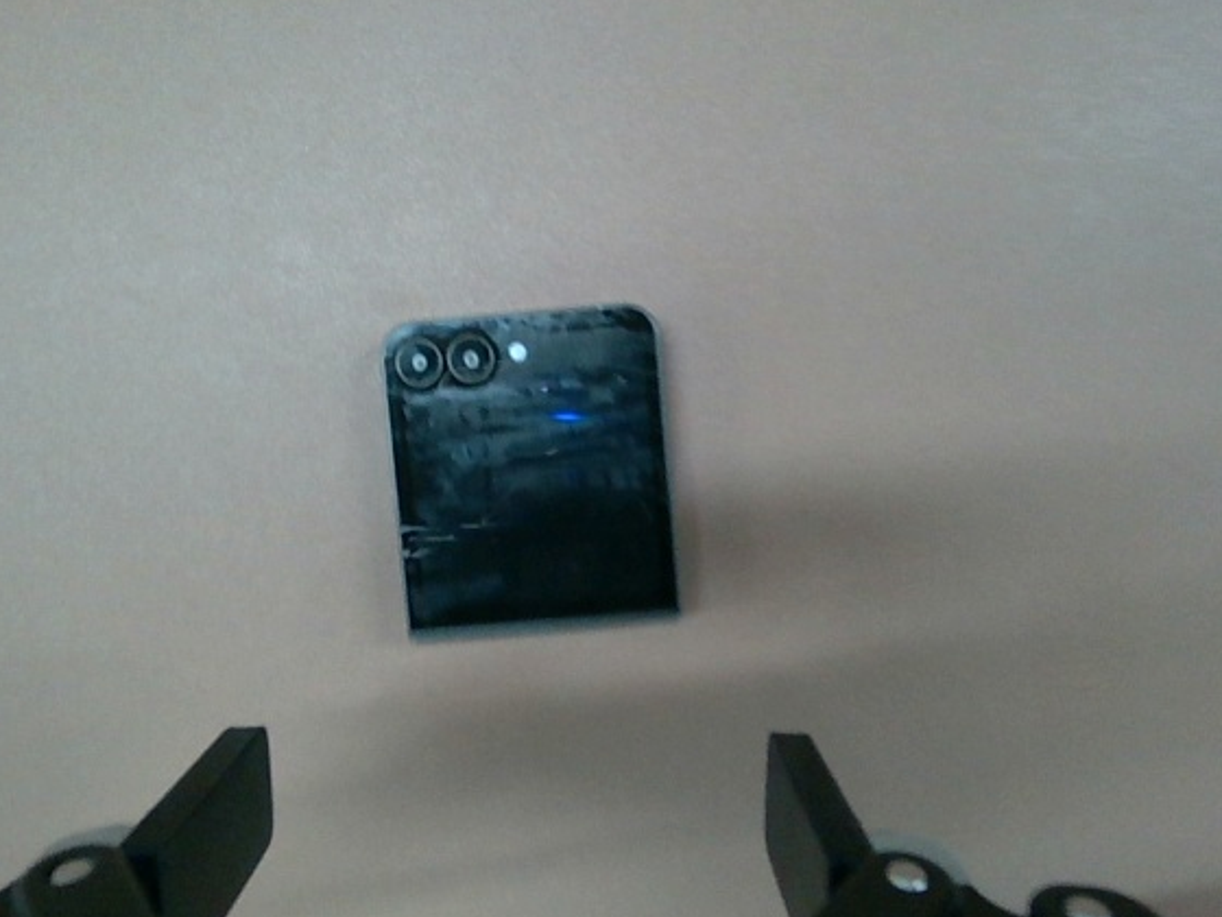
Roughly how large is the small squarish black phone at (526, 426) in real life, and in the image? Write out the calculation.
Actual size ≈ 8.3 cm
Opposite edges: (517, 315), (544, 628)
Size in pixels = √((544 − 517)² + (628 − 315)²) = 314 px
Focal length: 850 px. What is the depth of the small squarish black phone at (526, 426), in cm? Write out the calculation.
Depth = focal length × actual size ÷ size in pixels = 850 × 8.3 ÷ 314 = 22.5 cm
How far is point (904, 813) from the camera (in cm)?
23.8
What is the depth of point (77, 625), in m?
0.236
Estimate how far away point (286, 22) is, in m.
0.224
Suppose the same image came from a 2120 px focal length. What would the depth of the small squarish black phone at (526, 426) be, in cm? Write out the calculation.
Depth = focal length × actual size ÷ size in pixels = 2120 × 8.3 ÷ 314 = 56.0 cm
